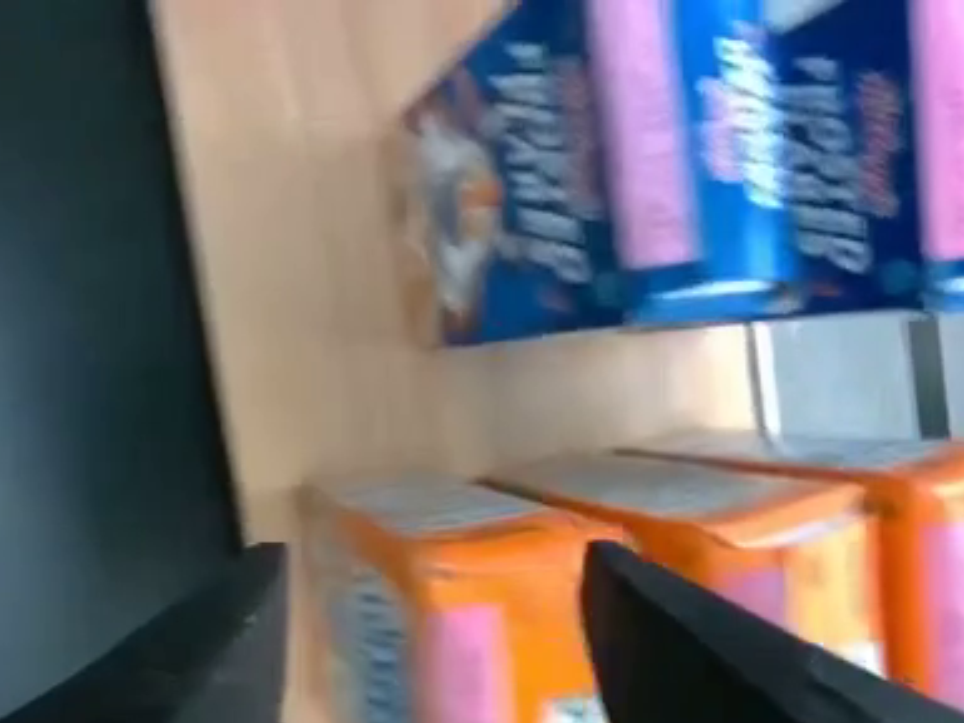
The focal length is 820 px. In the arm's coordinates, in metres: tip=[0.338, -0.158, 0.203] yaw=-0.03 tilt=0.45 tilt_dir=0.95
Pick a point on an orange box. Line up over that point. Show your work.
Orange box: at (463, 694)
Where the gripper would land: (284, 509)
Gap right in the picture ≈ 0.015 m
Gap up in the picture ≈ -0.026 m
Picture right, in the arm's axes = (cos(yaw), sin(yaw)) = (cos(-0.03), sin(-0.03)) = (1.000, -0.030)
Picture up, in the arm's axes = (-sin(yaw), cos(yaw)) = (0.030, 1.000)
Move = gap right × picture right + gap up × picture up = 0.015 × (1.000, -0.030) + (-0.026) × (0.030, 1.000) = (0.014, -0.026) m
New position = tip + move = (0.338, -0.158) + (0.014, -0.026) = (0.352, -0.184) m
Distance to move = √(0.014² + (-0.026)²) = 0.030 m
Lined up to begin with (within 0.02 m)? 0.030 ≥ 0.02, so no
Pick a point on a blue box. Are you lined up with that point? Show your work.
Blue box: at (596, 217)
Where the gripper would land: (284, 509)
Gap right in the picture ≈ 0.044 m
Gap up in the picture ≈ 0.065 m
Picture right, in the arm's axes = (cos(yaw), sin(yaw)) = (cos(-0.03), sin(-0.03)) = (1.000, -0.030)
Picture up, in the arm's axes = (-sin(yaw), cos(yaw)) = (0.030, 1.000)
Move = gap right × picture right + gap up × picture up = 0.044 × (1.000, -0.030) + 0.065 × (0.030, 1.000) = (0.046, 0.064) m
New position = tip + move = (0.338, -0.158) + (0.046, 0.064) = (0.384, -0.094) m
Distance to move = √(0.046² + 0.064²) = 0.079 m
Lined up (within 0.02 m)? 0.079 ≥ 0.02, so no
